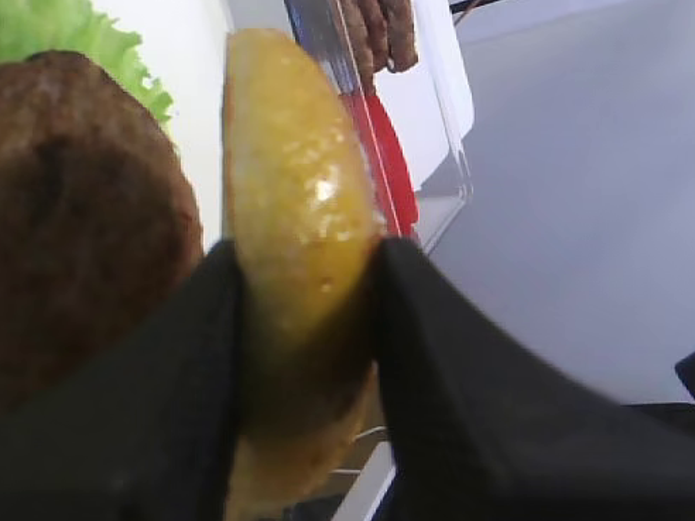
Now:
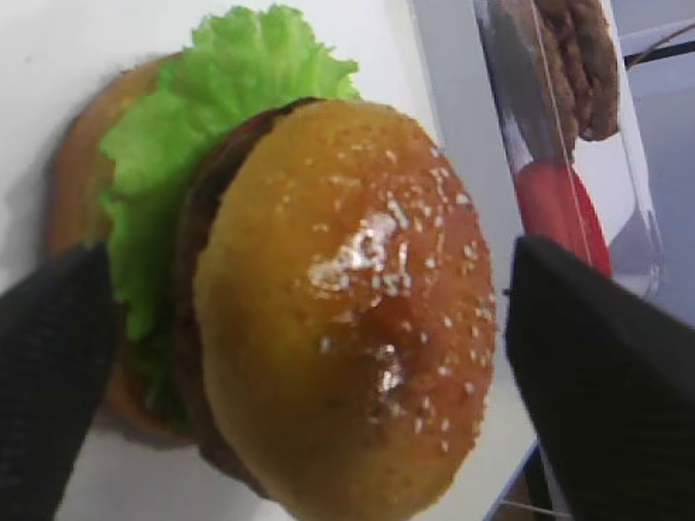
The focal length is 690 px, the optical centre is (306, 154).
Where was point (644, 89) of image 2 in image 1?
[476, 33]
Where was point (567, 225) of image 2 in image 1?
[366, 150]
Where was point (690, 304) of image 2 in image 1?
[532, 228]
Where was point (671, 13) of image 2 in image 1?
out of view
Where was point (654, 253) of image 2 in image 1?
[461, 175]
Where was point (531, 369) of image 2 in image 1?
on the gripper
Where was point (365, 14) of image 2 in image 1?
out of view
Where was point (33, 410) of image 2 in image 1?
on the gripper
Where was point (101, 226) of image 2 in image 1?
out of view
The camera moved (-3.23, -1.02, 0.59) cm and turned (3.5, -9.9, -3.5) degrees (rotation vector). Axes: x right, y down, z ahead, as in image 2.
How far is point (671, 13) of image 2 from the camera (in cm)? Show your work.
In image 1: out of view, so can't triangulate
Depth by eye ≈ 126.0 cm
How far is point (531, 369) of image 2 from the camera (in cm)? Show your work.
In image 1: it moves with the camera, so can't triangulate
Depth by eye ≈ 11.1 cm
